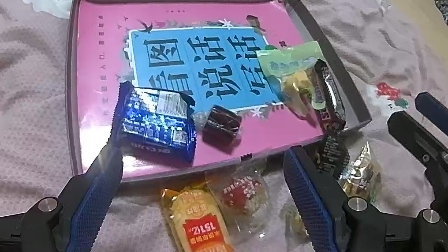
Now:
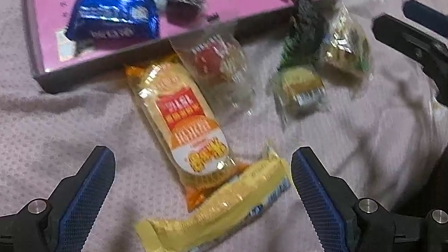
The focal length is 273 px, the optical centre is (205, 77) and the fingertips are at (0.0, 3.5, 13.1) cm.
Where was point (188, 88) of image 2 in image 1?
[213, 216]
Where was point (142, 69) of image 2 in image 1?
[175, 193]
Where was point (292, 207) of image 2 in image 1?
out of view
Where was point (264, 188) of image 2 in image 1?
out of view
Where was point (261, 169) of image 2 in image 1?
out of view
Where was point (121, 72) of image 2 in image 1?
[155, 190]
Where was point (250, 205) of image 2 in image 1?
out of view
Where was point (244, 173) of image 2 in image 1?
out of view
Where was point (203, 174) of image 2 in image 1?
out of view
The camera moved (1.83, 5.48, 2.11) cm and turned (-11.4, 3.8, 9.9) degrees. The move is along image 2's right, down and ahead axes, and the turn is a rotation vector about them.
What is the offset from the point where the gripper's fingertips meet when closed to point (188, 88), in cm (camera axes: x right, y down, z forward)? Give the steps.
Match in image 1: (213, 216)
Lens distortion: too large to triangulate
Depth ≈ 17.5 cm
Right of the camera = (x - centre x) × depth / focal length = (188 - 205) × 17.5 / 273 = -1.1 cm
Down from the camera = (y - centre y) × depth / focal length = (88 - 77) × 17.5 / 273 = 0.7 cm
Offset = (right, down, depth) - fingertips = (-1.1, 0.7, 17.5) - (0.0, 3.5, 13.1) = (-1.1, -2.8, 4.4) cm
Between the fingers? no
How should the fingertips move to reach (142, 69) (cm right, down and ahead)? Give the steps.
Match in image 1: (175, 193)
Lens distortion: too large to triangulate
Depth ≈ 17.6 cm
Right of the camera = (x - centre x) × depth / focal length = (142 - 205) × 17.6 / 273 = -4.1 cm
Down from the camera = (y - centre y) × depth / focal length = (69 - 77) × 17.6 / 273 = -0.5 cm
Offset = (right, down, depth) - fingertips = (-4.1, -0.5, 17.6) - (0.0, 3.5, 13.1) = (-4.1, -4.0, 4.5) cm
Between the fingers? no
